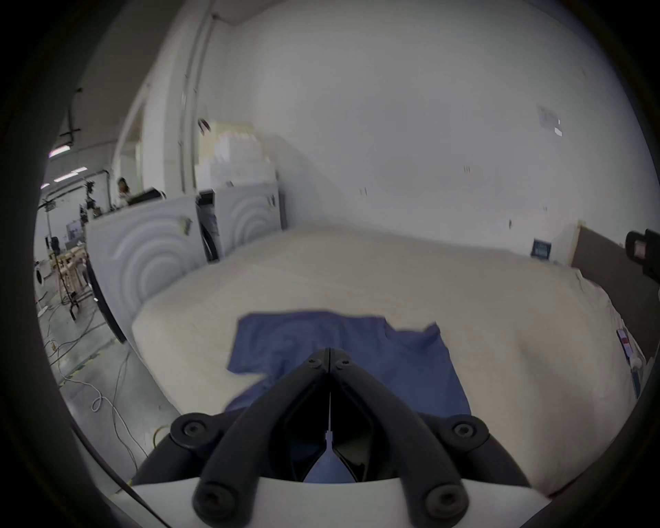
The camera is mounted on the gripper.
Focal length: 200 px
1. Can you see whether the surface at (442, 119) or the surface at (354, 283) is farther from the camera?
The surface at (442, 119) sits farther back.
2. What is the distance between the camera and the surface at (471, 255)?
Around 81.6 cm.
3. How far is the surface at (224, 407) from where the picture was taken?
That's 23.5 cm.
